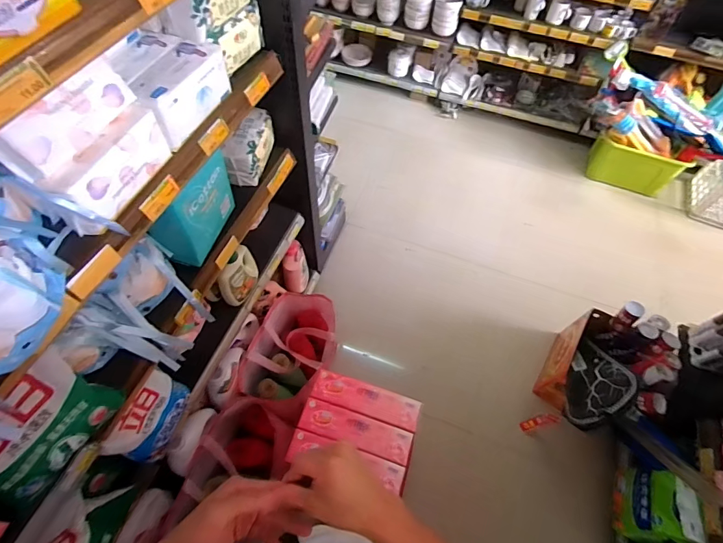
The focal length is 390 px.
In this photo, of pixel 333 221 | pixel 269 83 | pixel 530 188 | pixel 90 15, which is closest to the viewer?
pixel 90 15

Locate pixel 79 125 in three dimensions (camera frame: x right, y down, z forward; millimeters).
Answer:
(-413, -214, 570)

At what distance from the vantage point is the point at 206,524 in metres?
0.378

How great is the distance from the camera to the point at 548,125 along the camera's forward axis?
2.215 metres

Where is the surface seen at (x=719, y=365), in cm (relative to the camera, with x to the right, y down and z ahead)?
(111.2, 29.1, 121.0)

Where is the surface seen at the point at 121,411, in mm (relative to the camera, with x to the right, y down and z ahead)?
(-481, 281, 781)

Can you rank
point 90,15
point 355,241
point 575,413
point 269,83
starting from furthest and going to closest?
point 355,241
point 575,413
point 269,83
point 90,15

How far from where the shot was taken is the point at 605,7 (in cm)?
186.2

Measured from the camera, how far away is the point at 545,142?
230.1 cm

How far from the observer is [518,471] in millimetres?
1632

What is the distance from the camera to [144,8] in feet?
1.802

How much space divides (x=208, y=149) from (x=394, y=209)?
184.7cm

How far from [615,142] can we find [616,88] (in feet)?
0.828

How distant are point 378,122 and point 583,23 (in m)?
1.157

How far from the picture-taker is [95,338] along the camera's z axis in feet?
2.481

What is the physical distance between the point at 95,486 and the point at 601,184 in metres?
2.552

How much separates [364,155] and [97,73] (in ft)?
6.485

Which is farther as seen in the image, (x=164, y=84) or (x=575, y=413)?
(x=575, y=413)

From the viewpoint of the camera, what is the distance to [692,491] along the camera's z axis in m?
1.068

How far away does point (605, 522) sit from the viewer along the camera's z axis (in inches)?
51.31

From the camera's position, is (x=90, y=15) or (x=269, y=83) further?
(x=269, y=83)

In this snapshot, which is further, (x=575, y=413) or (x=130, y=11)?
(x=575, y=413)

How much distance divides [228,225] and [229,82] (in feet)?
1.095
